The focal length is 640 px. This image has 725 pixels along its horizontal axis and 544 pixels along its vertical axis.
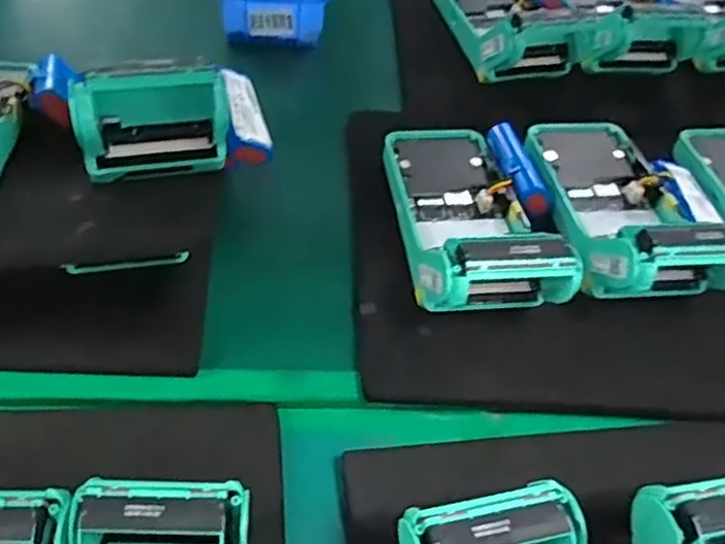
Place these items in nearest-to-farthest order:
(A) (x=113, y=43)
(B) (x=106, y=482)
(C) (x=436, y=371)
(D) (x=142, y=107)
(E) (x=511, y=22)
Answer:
(B) (x=106, y=482) < (D) (x=142, y=107) < (C) (x=436, y=371) < (E) (x=511, y=22) < (A) (x=113, y=43)

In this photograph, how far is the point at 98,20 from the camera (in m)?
0.59

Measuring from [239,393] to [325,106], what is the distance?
272 mm

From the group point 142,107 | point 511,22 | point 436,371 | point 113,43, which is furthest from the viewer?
point 113,43

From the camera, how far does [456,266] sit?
13.84 inches

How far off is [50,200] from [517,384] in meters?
0.29

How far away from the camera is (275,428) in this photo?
0.36 m

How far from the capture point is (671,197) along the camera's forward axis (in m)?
0.46

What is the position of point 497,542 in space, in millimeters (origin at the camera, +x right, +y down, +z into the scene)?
(55, 112, 275)

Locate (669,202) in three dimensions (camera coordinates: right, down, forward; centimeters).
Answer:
(20.5, -4.7, 46.3)

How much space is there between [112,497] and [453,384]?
20.7 cm

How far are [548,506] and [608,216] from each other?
0.787 ft

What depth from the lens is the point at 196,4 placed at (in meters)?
0.61

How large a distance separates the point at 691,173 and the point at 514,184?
0.14 metres

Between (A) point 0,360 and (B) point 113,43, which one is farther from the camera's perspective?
(B) point 113,43

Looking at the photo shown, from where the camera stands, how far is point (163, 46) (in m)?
0.56

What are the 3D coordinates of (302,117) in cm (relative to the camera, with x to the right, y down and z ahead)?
(-5.0, -12.7, 52.9)

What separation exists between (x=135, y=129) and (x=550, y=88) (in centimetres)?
36.3

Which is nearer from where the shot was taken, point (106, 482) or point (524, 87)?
point (106, 482)

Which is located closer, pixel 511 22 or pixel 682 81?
pixel 511 22

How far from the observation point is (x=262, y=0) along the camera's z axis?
1.772 ft

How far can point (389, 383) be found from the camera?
38.3 centimetres

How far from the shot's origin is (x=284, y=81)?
56.4cm
